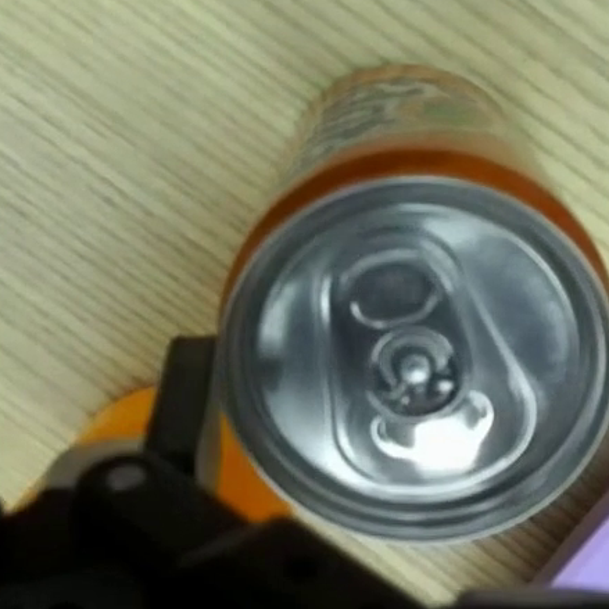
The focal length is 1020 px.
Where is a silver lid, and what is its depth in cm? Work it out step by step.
Position in the image: (419, 335)
Opposite edges: (418, 178), (418, 538)
Apparent span = 538 - 178 = 360 px
Actual span ~ 5.3 cm
Distance = focal length * actual span / apparent span = 1020 * 5.3 / 360 = 15.0 cm
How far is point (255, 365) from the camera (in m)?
0.14
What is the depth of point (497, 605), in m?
0.10
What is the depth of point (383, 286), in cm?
13.9
